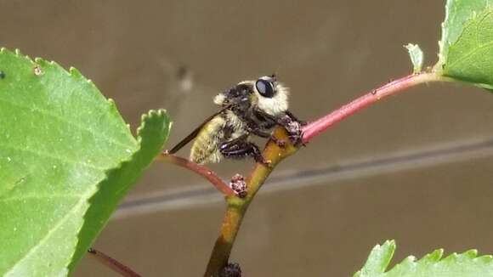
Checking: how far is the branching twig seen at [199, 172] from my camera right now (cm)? 16.9
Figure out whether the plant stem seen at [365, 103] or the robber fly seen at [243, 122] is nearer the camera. plant stem
